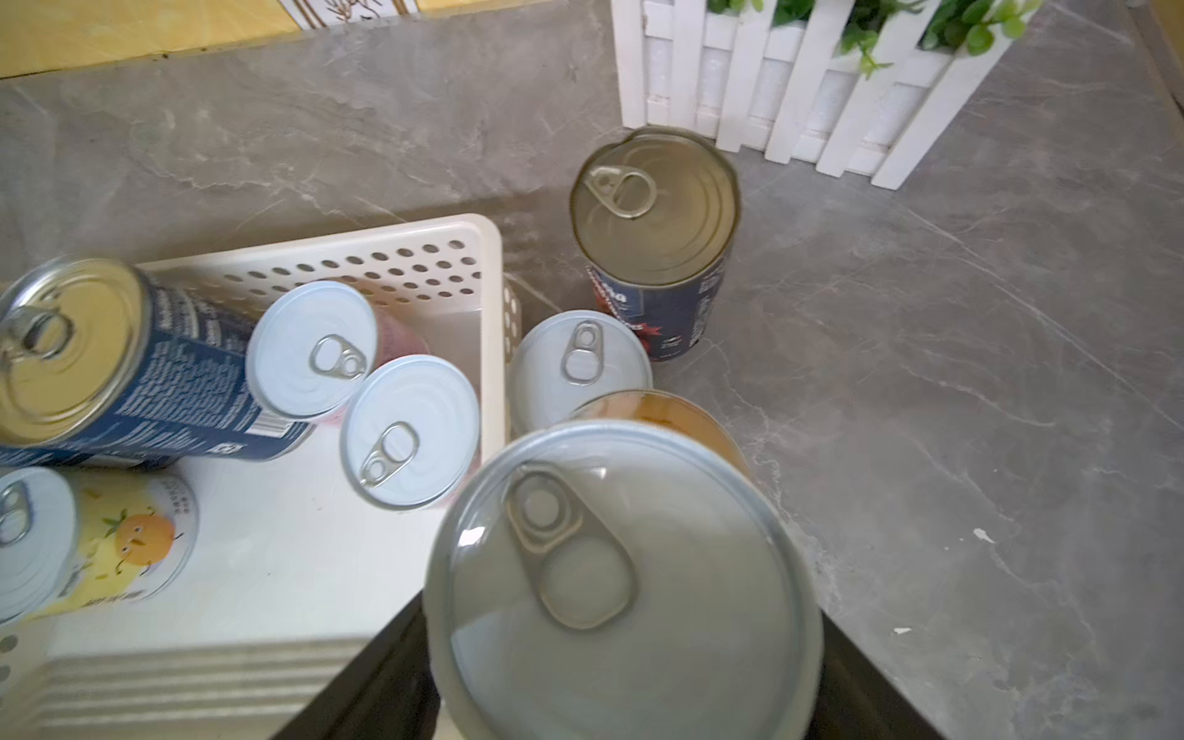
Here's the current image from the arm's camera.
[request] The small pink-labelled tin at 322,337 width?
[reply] 7.8 cm
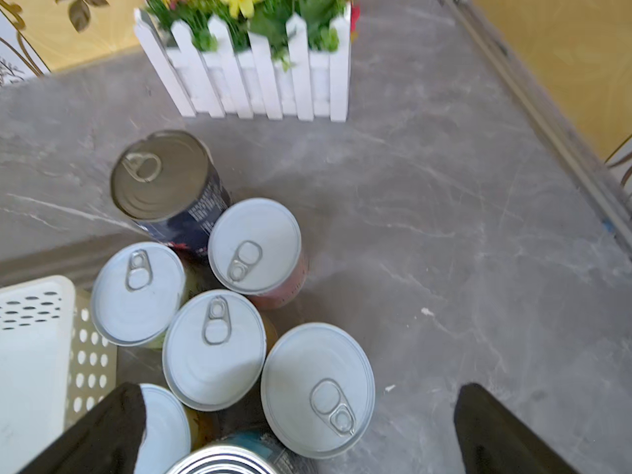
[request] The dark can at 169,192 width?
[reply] 8.6 cm
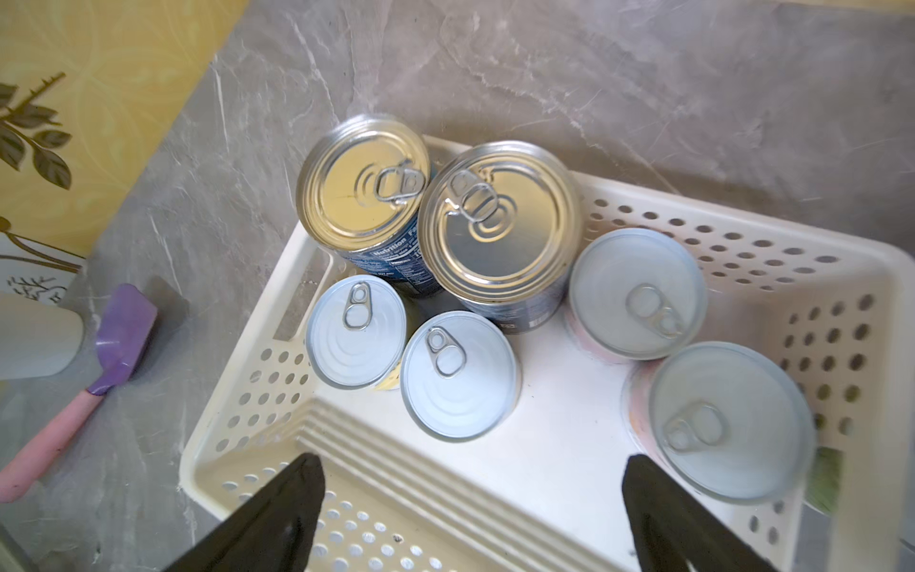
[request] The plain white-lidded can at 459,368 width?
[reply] 7.5 cm
